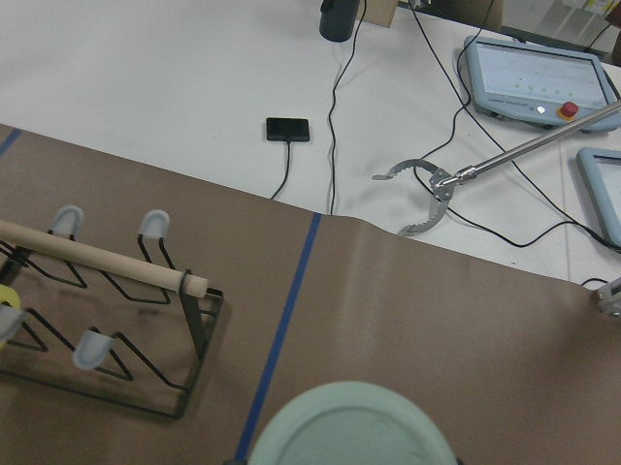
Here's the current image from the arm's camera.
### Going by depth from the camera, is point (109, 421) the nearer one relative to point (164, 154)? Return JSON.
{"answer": true}

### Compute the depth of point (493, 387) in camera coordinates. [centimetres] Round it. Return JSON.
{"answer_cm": 48}

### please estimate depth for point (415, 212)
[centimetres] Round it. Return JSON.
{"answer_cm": 73}

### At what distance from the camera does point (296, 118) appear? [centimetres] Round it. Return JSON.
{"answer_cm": 78}

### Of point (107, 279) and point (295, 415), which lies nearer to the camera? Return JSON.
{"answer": "point (295, 415)"}

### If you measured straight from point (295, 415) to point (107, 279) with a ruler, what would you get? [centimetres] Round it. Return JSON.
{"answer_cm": 37}

